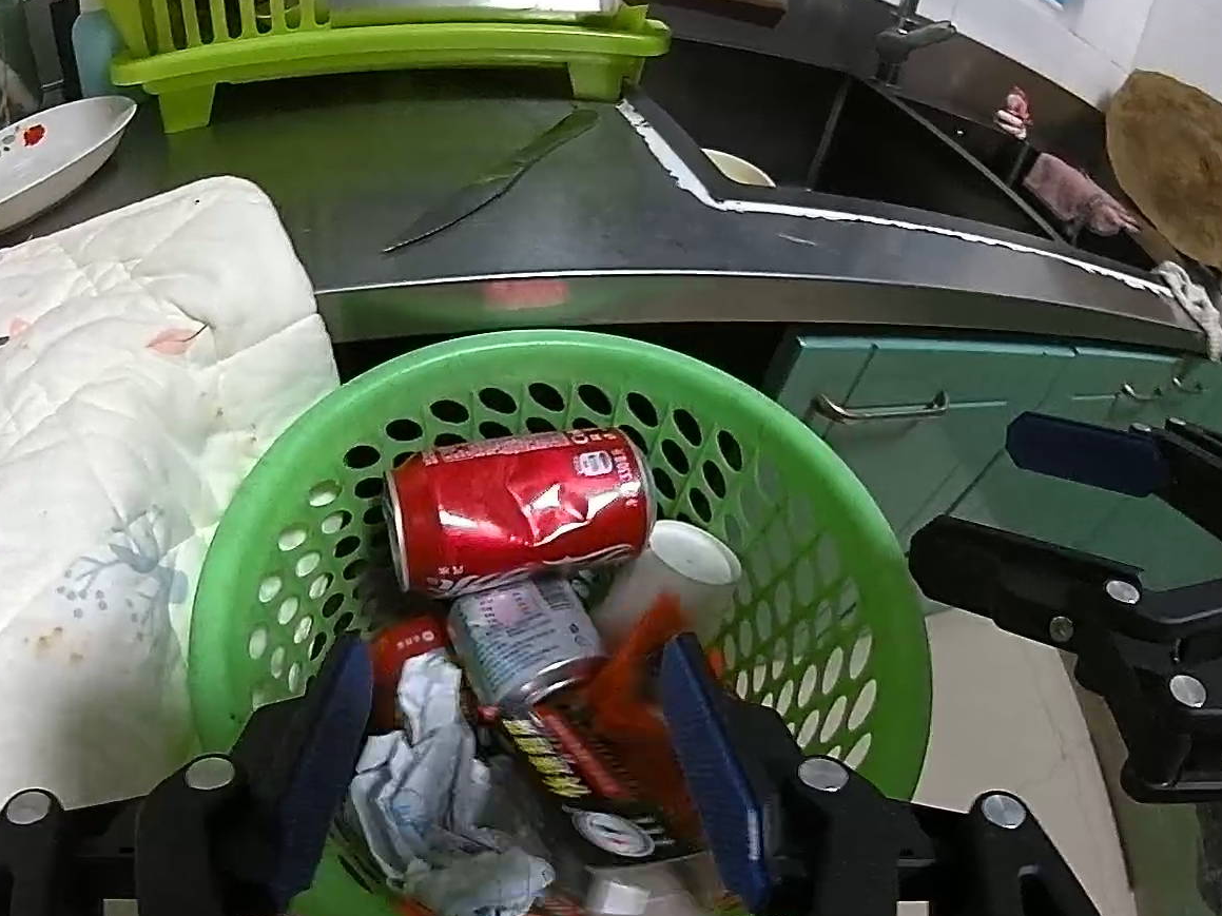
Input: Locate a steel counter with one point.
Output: (618, 223)
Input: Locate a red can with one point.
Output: (520, 510)
